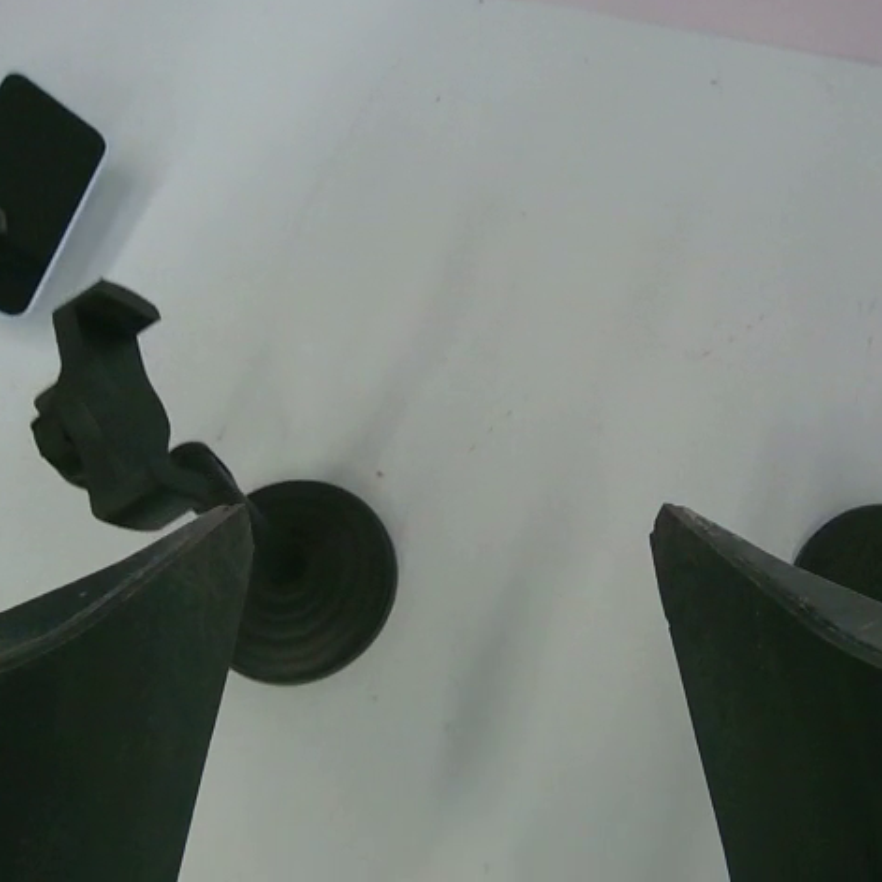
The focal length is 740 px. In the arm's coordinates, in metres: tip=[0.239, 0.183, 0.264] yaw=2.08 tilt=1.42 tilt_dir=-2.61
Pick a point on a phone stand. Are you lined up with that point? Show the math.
Phone stand: pixel (324, 564)
Where the gripper would land if lowered straight down: (507, 722)
Gap right in the picture ~ -0.095 m
Gap up in the picture ~ 0.078 m
Picture right, in the arm's axes = (cos(yaw), sin(yaw)) = (cos(2.08), sin(2.08)) = (-0.487, 0.873)
Picture up, in the arm's axes = (-sin(yaw), cos(yaw)) = (-0.873, -0.487)
Move = gap right * picture right + gap up * picture up = -0.095 * (-0.487, 0.873) + 0.078 * (-0.873, -0.487) = (-0.022, -0.121) m
Target = tip + move = (0.239, 0.183) + (-0.022, -0.121) = (0.217, 0.062) m
Length of the move = sqrt((-0.022)**2 + (-0.121)**2) = 0.123 m
Lined up (within 0.02 m)? 0.123 >= 0.02, so no
